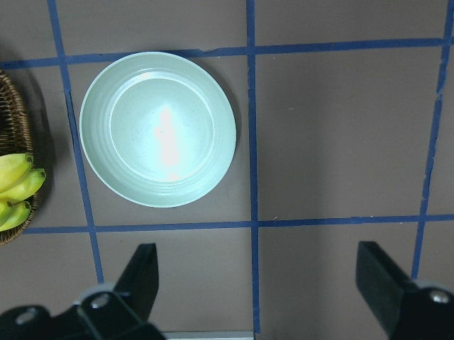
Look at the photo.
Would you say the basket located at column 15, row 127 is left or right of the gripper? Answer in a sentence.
To reach the basket, the hand has to go left.

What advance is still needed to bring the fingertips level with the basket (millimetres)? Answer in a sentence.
Along the tool axis, the basket sits beyond the tool tip by 280 mm.

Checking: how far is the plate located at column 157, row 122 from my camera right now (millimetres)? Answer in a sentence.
The estimated depth of the plate from the camera is 432 mm.

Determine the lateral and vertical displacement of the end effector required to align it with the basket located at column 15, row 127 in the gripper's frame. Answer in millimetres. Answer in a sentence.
The in-plane displacement from the gripper axis to the basket located at column 15, row 127 amounts to 303 mm left and 36 mm up.

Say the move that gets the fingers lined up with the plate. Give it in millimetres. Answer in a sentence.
Depth aside, aligning with the plate needs a move of 116 mm left and 42 mm up.

